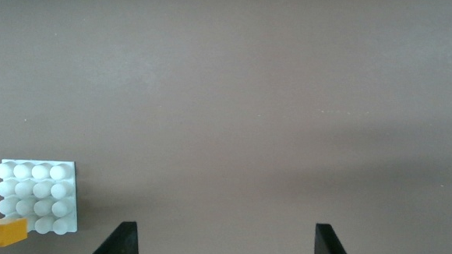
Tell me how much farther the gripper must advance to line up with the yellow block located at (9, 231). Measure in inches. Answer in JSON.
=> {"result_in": 8.3}
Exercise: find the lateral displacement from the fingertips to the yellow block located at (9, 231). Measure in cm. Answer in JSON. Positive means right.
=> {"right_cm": -29.3}
